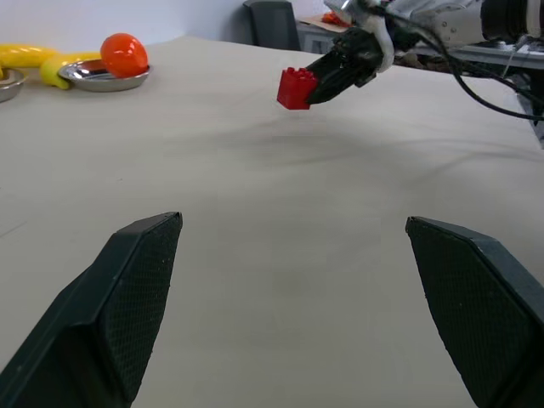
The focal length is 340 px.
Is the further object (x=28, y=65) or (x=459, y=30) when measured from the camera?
(x=28, y=65)

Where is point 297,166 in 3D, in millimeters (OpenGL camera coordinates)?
(26, 40, -346)

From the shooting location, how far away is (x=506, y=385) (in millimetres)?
61

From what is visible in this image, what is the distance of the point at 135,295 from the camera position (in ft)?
0.22

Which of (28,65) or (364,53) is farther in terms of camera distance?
(28,65)

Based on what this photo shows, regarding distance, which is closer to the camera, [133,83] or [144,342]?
[144,342]

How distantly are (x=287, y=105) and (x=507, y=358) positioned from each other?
1.157ft

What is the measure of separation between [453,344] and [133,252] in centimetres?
7.5

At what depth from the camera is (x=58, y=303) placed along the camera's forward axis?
59 mm

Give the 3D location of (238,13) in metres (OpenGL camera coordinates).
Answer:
(-0.099, 0.568, -0.981)

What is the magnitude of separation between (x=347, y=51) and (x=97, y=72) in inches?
16.57

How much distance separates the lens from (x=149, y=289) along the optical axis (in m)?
0.07

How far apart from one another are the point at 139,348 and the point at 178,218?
40 millimetres

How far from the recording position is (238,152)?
1.204ft

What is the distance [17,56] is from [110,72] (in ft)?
0.41

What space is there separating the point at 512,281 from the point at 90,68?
638 millimetres

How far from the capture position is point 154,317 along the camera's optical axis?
0.08 m

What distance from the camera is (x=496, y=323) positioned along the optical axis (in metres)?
0.06

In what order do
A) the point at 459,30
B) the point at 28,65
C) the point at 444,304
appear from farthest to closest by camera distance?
the point at 28,65 → the point at 459,30 → the point at 444,304

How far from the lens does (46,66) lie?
1.626ft

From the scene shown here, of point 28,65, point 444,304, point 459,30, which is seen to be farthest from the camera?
point 28,65

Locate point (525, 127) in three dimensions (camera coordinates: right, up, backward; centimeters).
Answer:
(36.5, 11.2, -47.6)

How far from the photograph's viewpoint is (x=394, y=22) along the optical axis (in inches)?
13.45
